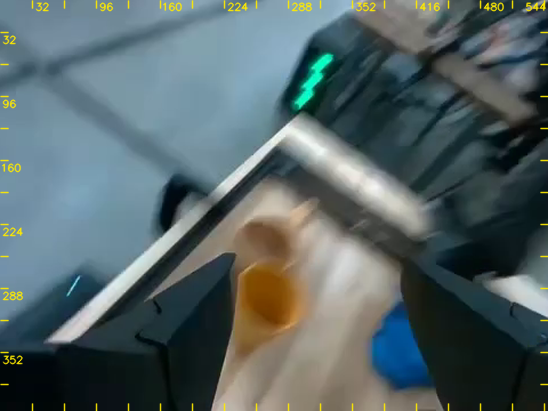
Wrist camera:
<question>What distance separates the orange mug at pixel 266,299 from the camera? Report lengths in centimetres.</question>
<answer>41 cm.</answer>
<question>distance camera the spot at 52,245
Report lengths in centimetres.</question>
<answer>131 cm.</answer>
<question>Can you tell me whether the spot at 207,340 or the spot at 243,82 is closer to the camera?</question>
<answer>The spot at 207,340.</answer>
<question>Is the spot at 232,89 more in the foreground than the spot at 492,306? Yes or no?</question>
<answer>No.</answer>
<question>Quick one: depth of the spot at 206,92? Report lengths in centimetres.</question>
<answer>207 cm.</answer>
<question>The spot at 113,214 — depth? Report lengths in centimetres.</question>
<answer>145 cm.</answer>
